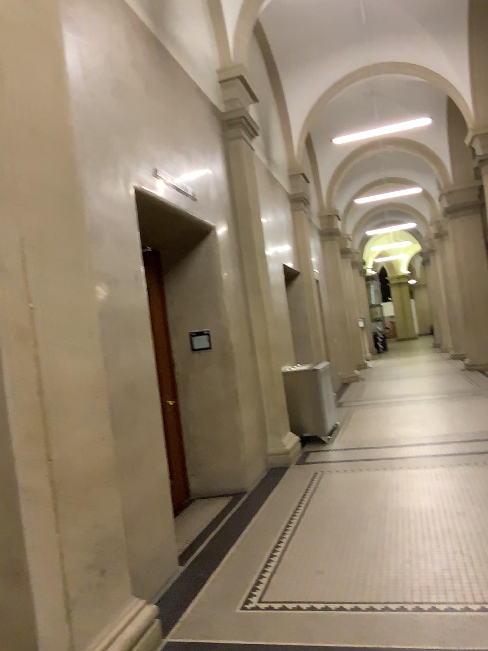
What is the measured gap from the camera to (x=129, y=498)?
3209mm

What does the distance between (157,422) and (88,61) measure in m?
2.35

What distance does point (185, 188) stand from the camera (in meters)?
4.68

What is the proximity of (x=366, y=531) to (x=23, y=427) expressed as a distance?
8.57ft

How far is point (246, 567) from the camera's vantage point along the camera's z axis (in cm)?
357

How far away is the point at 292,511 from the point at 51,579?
252 cm

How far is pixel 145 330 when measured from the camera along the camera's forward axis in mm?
3684

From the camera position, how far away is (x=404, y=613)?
2.75 meters

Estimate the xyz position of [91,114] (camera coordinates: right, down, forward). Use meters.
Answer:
(-0.95, -1.28, 3.40)

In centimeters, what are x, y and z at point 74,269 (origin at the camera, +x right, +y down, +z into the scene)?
(-83, -24, 264)

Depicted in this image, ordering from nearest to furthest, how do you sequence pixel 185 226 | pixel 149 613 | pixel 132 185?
pixel 149 613 < pixel 132 185 < pixel 185 226

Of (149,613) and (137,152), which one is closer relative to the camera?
(149,613)

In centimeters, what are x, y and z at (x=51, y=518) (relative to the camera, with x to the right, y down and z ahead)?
(-83, 87, 233)

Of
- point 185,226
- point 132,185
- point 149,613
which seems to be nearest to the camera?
point 149,613

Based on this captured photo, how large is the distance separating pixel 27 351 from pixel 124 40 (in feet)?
9.05

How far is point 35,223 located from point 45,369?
0.67 metres

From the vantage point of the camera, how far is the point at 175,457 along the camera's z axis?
445 cm

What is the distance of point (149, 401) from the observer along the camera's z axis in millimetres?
3471

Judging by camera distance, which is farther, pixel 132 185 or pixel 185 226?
pixel 185 226

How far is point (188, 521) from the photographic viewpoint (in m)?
4.39

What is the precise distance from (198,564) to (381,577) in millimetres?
1255

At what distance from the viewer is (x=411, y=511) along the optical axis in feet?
13.6
